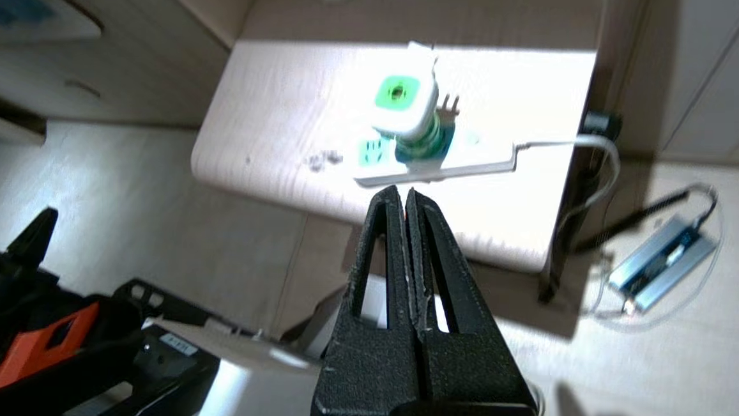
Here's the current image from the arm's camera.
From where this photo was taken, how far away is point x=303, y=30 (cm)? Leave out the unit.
56

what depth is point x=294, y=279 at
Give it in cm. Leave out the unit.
146

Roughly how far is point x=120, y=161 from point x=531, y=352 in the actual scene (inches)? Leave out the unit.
80

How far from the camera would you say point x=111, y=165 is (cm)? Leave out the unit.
209

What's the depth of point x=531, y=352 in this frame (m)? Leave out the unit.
1.11

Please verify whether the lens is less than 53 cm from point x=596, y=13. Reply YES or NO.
YES

